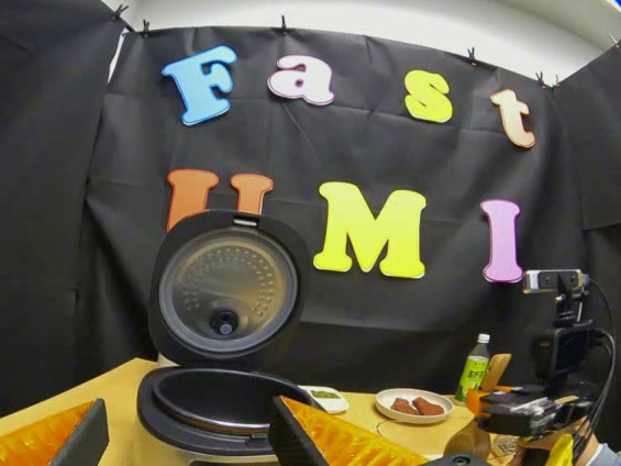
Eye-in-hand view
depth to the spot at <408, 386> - 96.5 cm
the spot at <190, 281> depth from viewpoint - 46.2 cm
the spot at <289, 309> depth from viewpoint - 51.8 cm
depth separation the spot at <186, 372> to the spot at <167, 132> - 62.0 cm
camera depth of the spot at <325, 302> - 99.9 cm
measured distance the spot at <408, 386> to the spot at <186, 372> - 79.7 cm
